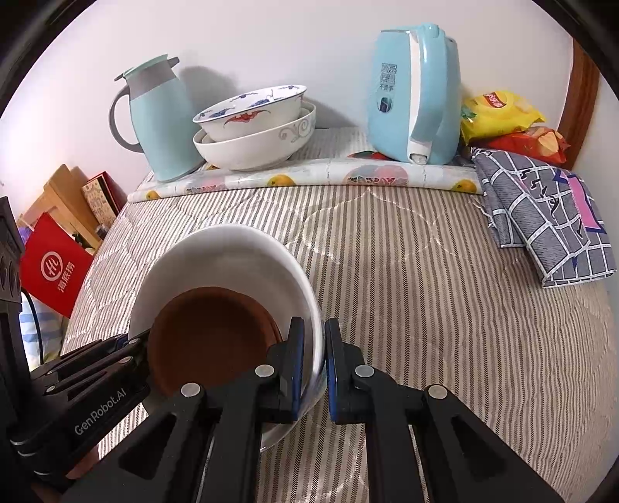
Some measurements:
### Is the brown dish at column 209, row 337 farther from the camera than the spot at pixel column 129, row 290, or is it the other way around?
I think the spot at pixel column 129, row 290.

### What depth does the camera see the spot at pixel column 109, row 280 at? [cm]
Looks like 27.0 centimetres.

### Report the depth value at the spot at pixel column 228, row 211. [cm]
30.1 centimetres.

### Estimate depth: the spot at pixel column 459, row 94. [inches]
It's about 8.7 inches away.

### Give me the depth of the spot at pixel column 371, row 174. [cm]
27.4 centimetres or so.

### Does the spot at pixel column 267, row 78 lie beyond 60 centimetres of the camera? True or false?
False.

